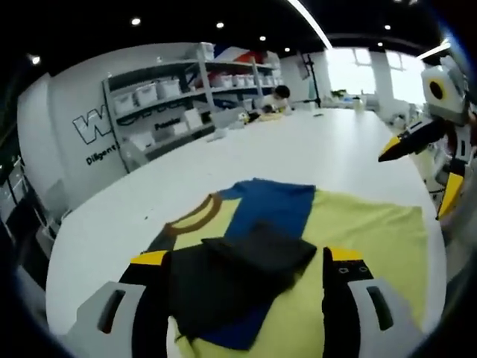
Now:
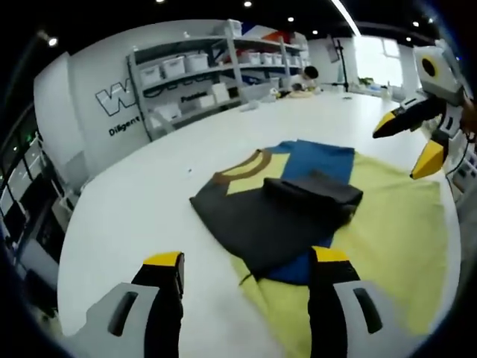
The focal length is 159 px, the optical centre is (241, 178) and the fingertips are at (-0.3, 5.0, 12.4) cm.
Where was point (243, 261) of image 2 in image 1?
[176, 322]
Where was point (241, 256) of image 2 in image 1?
[176, 316]
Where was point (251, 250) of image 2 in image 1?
[186, 312]
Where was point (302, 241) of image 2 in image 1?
[237, 306]
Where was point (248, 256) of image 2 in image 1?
[183, 317]
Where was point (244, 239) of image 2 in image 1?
[181, 299]
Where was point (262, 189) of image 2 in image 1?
[204, 246]
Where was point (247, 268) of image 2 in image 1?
[178, 330]
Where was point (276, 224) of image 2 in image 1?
[213, 287]
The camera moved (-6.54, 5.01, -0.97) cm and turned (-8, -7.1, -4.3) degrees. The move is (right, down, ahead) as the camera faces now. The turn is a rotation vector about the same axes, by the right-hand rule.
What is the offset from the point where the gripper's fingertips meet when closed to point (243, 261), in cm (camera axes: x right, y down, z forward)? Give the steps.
In image 1: (176, 322)
Lens distortion: too large to triangulate
Depth by eye ≈ 14.9 cm
Right of the camera ≈ 0.2 cm
Down from the camera ≈ 8.6 cm
Offset = (right, down, depth) - fingertips = (0.2, 8.6, 14.9) - (-0.3, 5.0, 12.4) = (0.5, 3.6, 2.5) cm
Would closing now pinch that exact spot? no
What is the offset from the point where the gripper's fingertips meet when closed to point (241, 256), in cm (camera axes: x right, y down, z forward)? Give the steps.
In image 1: (176, 316)
Lens distortion: too large to triangulate
Depth by eye ≈ 15.4 cm
Right of the camera ≈ -0.1 cm
Down from the camera ≈ 8.2 cm
Offset = (right, down, depth) - fingertips = (-0.1, 8.2, 15.4) - (-0.3, 5.0, 12.4) = (0.2, 3.2, 3.0) cm
Would closing now pinch that exact spot? no
